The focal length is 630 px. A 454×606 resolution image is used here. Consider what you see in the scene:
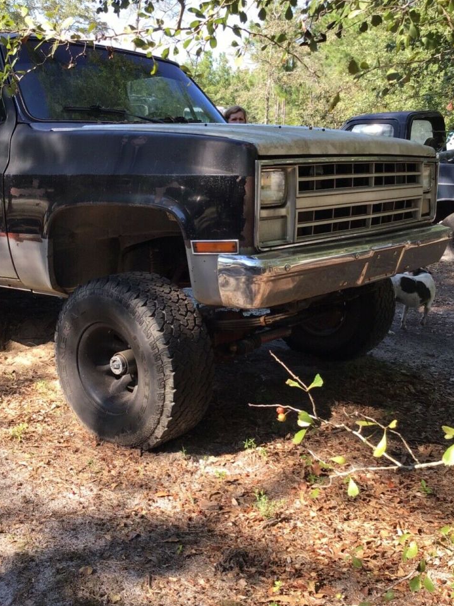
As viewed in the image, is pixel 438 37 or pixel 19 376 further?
pixel 19 376

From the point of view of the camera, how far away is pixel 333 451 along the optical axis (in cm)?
333

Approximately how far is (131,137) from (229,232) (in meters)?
0.74

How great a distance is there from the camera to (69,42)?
3095 millimetres

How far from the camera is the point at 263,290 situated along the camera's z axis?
2657 mm

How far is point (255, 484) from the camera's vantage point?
3010 mm

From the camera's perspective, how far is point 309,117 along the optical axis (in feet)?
91.1

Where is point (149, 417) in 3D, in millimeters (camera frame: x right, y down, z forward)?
(-376, 555, 3041)

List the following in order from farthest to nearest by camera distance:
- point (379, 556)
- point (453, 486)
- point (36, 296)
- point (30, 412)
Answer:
point (36, 296), point (30, 412), point (453, 486), point (379, 556)

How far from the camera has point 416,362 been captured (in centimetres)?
479

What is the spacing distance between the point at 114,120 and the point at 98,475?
2.05 meters

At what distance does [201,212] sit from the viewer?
2.77m

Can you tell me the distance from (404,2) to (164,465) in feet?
8.27

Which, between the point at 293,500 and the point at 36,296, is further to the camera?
the point at 36,296

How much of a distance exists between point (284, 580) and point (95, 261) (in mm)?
2120

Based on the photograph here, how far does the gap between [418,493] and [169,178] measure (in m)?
1.85

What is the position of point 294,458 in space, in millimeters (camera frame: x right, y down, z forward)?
(341, 790, 3218)

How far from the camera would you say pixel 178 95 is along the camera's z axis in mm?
4238

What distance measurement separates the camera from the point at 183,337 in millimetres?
2960

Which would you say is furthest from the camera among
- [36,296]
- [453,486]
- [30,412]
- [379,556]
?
[36,296]

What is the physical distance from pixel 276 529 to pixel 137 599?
69 centimetres

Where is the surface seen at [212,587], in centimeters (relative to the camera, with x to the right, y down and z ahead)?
(-5, 103, 229)

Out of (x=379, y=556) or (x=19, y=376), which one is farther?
(x=19, y=376)
